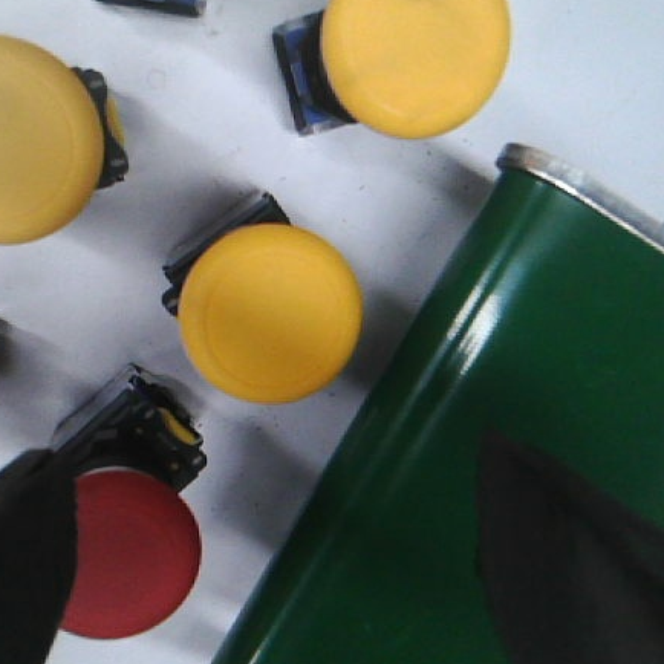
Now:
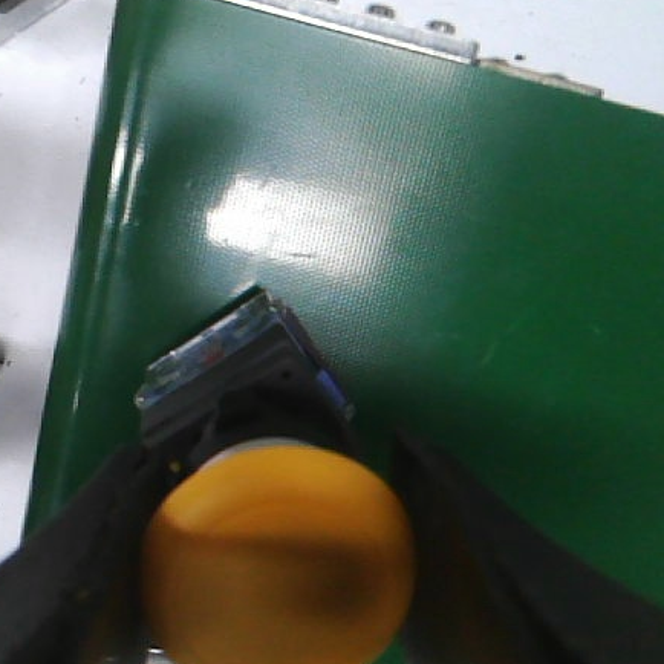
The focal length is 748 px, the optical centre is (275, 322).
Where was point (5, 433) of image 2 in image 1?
hidden
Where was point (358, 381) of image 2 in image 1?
hidden
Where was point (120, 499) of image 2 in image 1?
on the gripper
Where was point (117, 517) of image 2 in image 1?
on the gripper
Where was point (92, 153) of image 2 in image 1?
[432, 316]
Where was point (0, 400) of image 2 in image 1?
hidden
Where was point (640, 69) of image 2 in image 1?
out of view
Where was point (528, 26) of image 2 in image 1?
out of view
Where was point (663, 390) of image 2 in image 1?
out of view
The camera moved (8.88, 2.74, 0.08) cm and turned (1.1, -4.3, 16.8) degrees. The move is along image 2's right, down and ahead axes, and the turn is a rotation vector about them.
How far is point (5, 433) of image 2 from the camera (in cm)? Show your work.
In image 1: hidden, so can't triangulate
Depth ≈ 24.1 cm
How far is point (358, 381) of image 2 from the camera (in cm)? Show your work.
In image 1: hidden, so can't triangulate
Depth ≈ 18.0 cm
